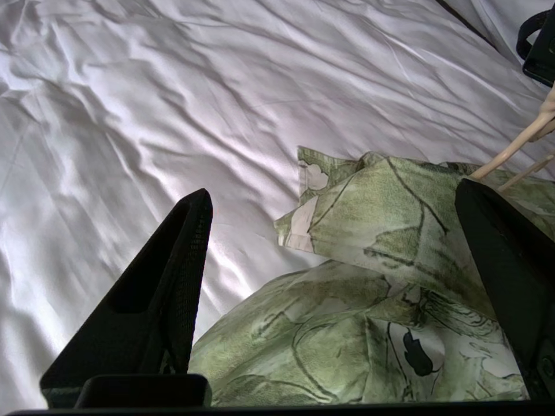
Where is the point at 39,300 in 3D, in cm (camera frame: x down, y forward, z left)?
(6.4, 26.6, 16.4)

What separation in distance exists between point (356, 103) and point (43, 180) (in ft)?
1.030

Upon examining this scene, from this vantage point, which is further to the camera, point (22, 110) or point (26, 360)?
point (22, 110)

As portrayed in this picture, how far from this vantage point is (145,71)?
38.8cm

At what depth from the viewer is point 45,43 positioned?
0.386 meters

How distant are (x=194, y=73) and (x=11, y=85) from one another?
6.44 inches

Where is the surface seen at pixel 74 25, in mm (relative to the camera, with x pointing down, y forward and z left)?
(-191, 405, 212)

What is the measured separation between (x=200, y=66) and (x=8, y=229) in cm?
23.6

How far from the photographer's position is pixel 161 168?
1.112ft

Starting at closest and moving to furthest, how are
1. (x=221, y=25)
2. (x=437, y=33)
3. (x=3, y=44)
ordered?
(x=3, y=44) < (x=221, y=25) < (x=437, y=33)

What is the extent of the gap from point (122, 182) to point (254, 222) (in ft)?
0.379

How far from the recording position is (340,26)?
48.8 centimetres

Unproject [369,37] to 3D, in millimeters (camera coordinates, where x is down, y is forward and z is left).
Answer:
(-226, 490, -122)

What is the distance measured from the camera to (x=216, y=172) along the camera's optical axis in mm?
346

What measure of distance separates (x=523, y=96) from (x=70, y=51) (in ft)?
1.816

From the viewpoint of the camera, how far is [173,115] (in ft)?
1.215

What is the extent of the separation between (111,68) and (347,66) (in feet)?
0.866

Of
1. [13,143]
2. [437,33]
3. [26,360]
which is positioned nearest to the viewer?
[26,360]

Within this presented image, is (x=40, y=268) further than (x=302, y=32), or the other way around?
(x=302, y=32)

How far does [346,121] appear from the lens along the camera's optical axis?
1.323 ft

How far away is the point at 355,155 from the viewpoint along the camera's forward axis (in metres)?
0.380

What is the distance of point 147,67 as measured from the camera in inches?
15.39

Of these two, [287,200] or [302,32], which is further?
[302,32]
